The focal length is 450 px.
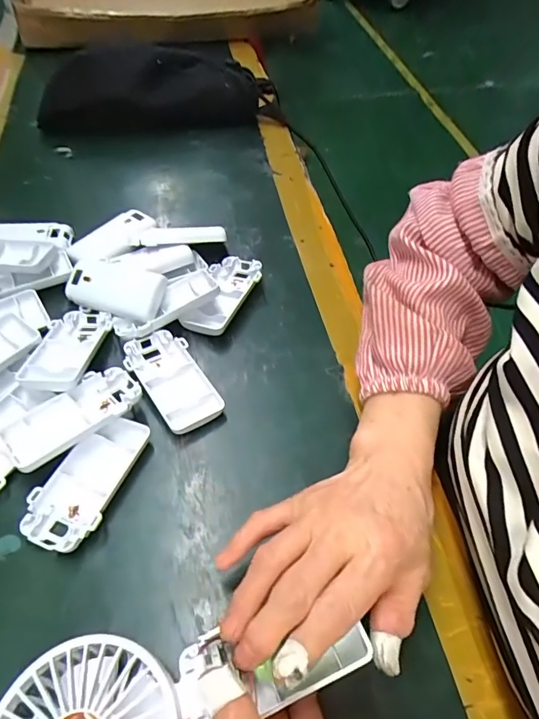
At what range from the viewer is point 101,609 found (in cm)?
26.6

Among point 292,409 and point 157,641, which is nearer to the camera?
point 157,641

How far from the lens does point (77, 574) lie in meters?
0.280

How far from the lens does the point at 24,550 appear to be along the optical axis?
0.289 metres

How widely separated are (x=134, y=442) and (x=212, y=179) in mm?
363

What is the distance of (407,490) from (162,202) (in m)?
0.427

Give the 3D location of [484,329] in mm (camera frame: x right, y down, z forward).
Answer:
(155, -22, 328)

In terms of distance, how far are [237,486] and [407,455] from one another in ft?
0.387

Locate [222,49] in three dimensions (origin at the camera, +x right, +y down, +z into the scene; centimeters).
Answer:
(-8.9, -58.3, 85.5)

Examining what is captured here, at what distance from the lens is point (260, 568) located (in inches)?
9.11

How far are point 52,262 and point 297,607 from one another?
384 mm

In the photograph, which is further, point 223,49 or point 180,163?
point 223,49

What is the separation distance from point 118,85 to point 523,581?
681 millimetres

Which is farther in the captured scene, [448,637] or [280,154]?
[280,154]

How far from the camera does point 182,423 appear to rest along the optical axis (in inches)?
13.27

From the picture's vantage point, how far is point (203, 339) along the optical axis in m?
0.398

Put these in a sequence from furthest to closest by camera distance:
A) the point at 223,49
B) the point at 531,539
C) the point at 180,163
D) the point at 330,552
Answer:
the point at 223,49
the point at 180,163
the point at 330,552
the point at 531,539

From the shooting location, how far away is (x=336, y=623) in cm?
21.3

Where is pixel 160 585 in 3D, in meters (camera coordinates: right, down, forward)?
(-0.066, 0.138, 0.277)

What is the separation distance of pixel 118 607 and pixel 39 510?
8.2 centimetres

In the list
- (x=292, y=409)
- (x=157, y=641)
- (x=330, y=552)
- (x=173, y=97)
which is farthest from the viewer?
(x=173, y=97)

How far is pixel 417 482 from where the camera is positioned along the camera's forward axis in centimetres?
27.1

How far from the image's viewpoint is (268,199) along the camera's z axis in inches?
20.98
